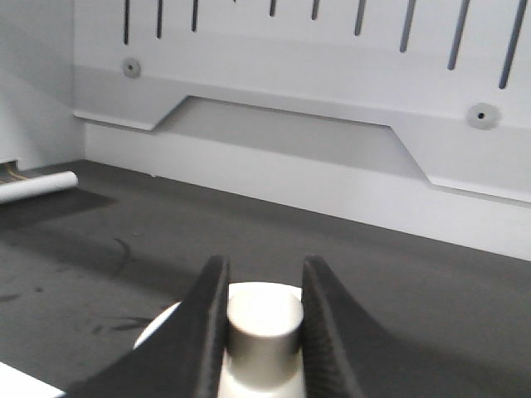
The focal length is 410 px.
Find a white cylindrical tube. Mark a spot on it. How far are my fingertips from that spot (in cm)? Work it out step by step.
Where the fingertips would meet: pixel (268, 288), depth ≈ 12.0 cm
White cylindrical tube: pixel (264, 313), depth ≈ 11.3 cm
Forward = object depth - fingertip depth = 11.3 - 12.0 = -0.7 cm
Right of the fingertips ≈ -0.1 cm
Down from the fingertips ≈ 0.5 cm
Total distance = √(forward² + right² + down²) = √((-0.7)² + (-0.1)² + 0.5²) = 0.9 cm
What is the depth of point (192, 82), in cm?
103.2
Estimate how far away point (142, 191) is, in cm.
100.2
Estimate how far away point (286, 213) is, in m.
0.98
